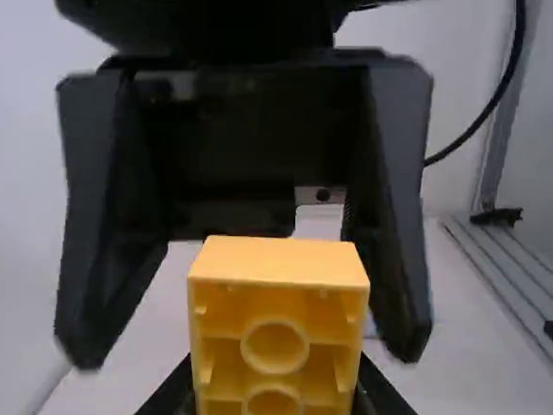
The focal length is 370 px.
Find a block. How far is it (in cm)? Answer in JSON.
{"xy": [277, 305], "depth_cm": 7.0}
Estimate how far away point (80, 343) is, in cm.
7.6
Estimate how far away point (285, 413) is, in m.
0.077
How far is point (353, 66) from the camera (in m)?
0.114
